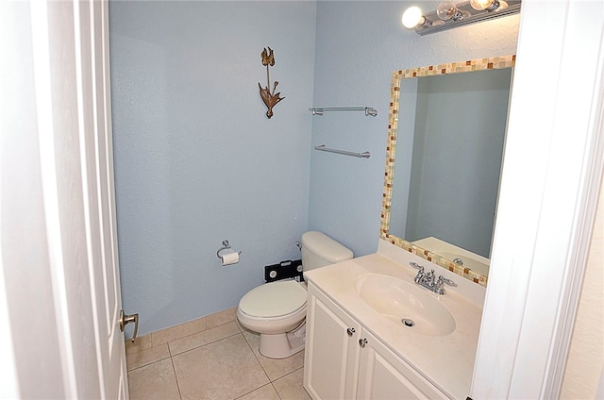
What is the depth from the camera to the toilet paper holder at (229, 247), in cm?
243.0
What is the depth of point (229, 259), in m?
2.375
